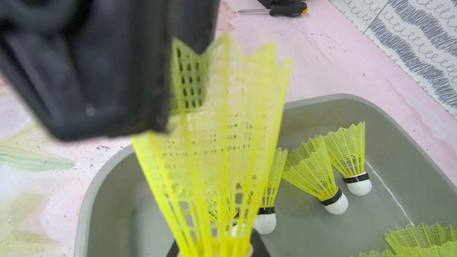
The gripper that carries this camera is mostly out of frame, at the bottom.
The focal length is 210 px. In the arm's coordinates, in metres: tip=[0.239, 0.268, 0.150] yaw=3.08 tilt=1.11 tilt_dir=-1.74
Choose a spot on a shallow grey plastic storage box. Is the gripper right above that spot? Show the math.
Shallow grey plastic storage box: at (124, 237)
Spot straight below the gripper: (215, 242)
Offset right in the picture ~ -0.059 m
Offset up in the picture ~ 0.021 m
Picture right, in the arm's axes = (cos(yaw), sin(yaw)) = (cos(3.08), sin(3.08)) = (-0.998, 0.062)
Picture up, in the arm's axes = (-sin(yaw), cos(yaw)) = (-0.062, -0.998)
Move = offset right * picture right + offset up * picture up = -0.059 * (-0.998, 0.062) + 0.021 * (-0.062, -0.998) = (0.058, -0.025) m
New position = tip + move = (0.239, 0.268) + (0.058, -0.025) = (0.297, 0.243) m
Distance to move = sqrt(0.058**2 + (-0.025)**2) = 0.063 m
Lined up (within 0.02 m)? 0.063 >= 0.02, so no
